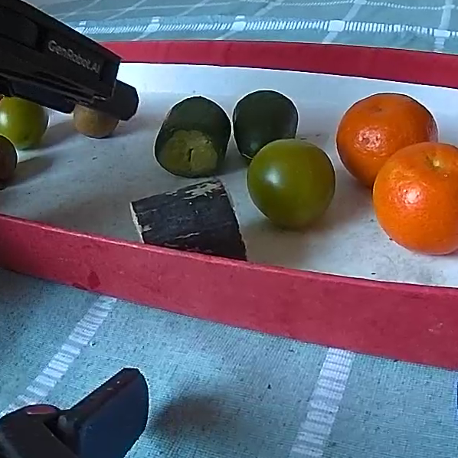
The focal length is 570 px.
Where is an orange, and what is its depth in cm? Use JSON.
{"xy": [430, 194], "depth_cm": 19.9}
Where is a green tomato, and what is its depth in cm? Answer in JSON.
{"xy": [290, 177], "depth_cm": 21.9}
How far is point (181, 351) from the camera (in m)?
0.18
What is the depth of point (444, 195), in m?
0.20
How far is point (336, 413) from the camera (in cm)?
16.0
